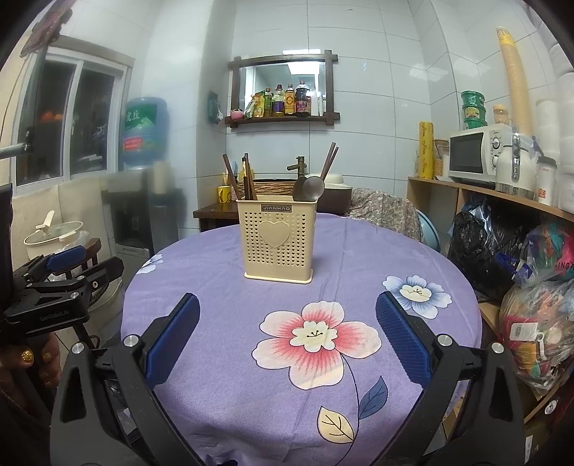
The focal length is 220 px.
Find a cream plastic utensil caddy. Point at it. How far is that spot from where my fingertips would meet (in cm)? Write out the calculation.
Where the fingertips would meet: at (289, 292), depth ≈ 12.9 cm
Cream plastic utensil caddy: at (276, 225), depth ≈ 37.9 cm
Ahead = object depth − fingertip depth = 37.9 − 12.9 = 25.0 cm
Right of the fingertips ≈ -2.1 cm
Down from the fingertips ≈ -4.6 cm
Straight-line distance = √(ahead² + right² + down²) = √(25.0² + (-2.1)² + (-4.6)²) = 25.5 cm
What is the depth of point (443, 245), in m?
1.10
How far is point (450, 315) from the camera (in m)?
0.27
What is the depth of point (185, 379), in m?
0.18
